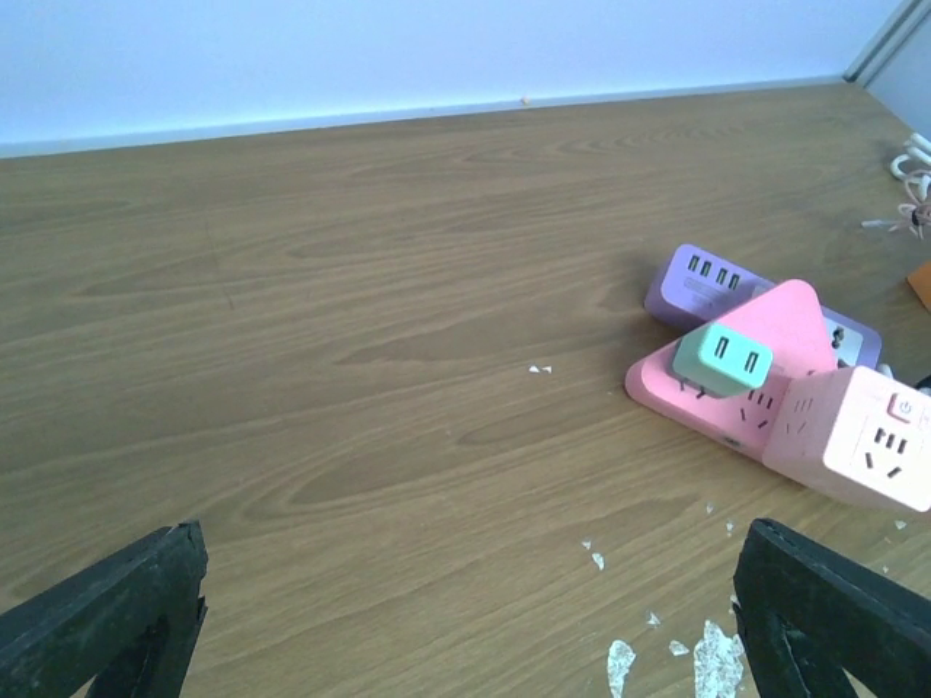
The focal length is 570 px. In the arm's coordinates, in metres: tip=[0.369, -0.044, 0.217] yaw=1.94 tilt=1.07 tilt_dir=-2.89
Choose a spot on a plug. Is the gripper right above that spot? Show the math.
Plug: at (719, 359)
Going straight down, the gripper lands at: (376, 681)
Gap right in the picture ≈ 0.168 m
Gap up in the picture ≈ 0.147 m
Picture right, in the arm's axes = (cos(yaw), sin(yaw)) = (cos(1.94), sin(1.94)) = (-0.361, 0.933)
Picture up, in the arm's axes = (-sin(yaw), cos(yaw)) = (-0.933, -0.361)
Move = gap right × picture right + gap up × picture up = 0.168 × (-0.361, 0.933) + 0.147 × (-0.933, -0.361) = (-0.198, 0.104) m
Target = tip + move = (0.369, -0.044) + (-0.198, 0.104) = (0.171, 0.060) m
Length of the move = √((-0.198)² + 0.104²) = 0.224 m
Lined up (within 0.02 m)? 0.224 ≥ 0.02, so no
